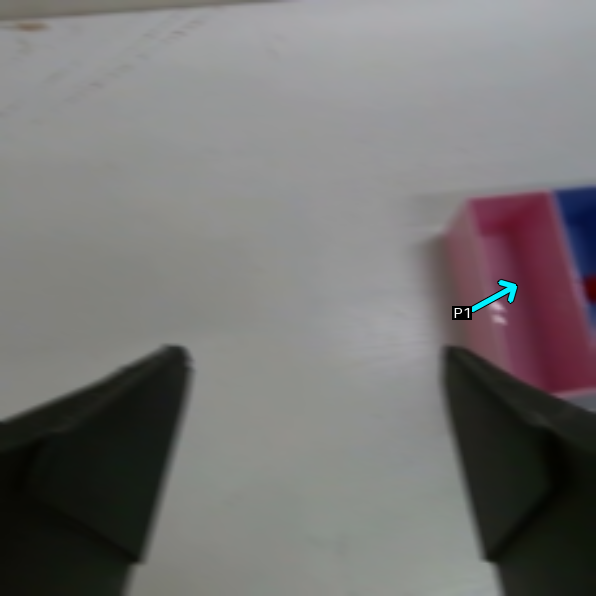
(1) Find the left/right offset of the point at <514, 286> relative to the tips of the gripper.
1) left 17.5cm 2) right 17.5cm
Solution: 2
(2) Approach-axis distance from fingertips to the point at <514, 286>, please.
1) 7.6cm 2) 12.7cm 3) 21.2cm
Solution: 3
